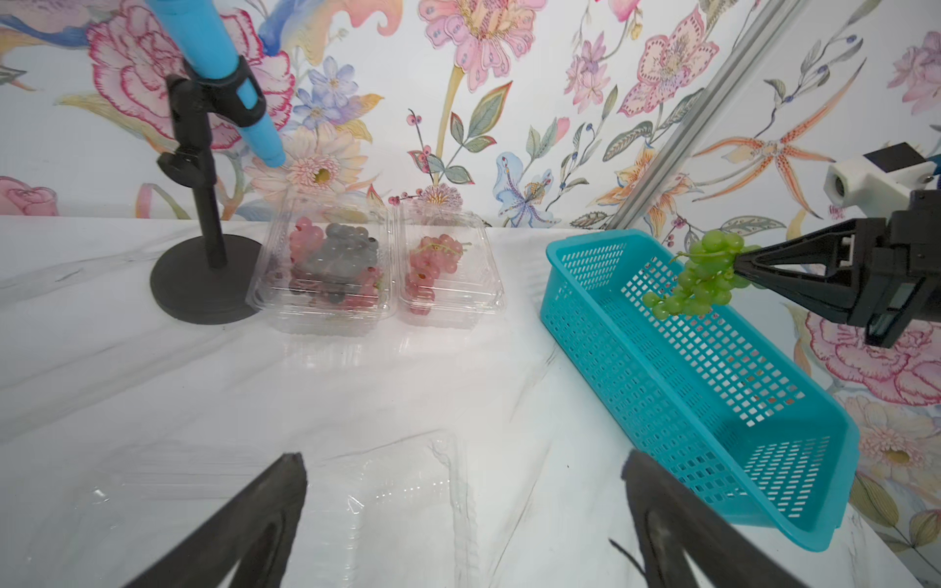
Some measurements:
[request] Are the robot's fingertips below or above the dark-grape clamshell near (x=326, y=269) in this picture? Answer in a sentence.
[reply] The robot's fingertips appear below the dark-grape clamshell near (x=326, y=269) in the picture.
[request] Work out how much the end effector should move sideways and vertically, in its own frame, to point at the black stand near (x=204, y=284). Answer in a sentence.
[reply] The gripper should go 25.8 centimetres to the left and 5.7 centimetres down.
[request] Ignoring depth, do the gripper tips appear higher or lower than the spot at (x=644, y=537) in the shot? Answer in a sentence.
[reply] In the shot, the gripper tips appear higher than the spot at (x=644, y=537).
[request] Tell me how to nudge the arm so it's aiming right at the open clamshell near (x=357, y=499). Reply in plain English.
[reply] 8.9 centimetres to the left and 17.7 centimetres down in the gripper frame.
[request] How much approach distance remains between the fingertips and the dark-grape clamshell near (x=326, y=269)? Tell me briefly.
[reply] Approximately 22.9 centimetres.
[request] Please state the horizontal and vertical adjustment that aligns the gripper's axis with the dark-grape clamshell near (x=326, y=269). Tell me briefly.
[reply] Go 13.5 centimetres to the left and 4.2 centimetres down.
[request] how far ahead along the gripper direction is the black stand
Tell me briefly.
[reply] Something like 22.8 centimetres.
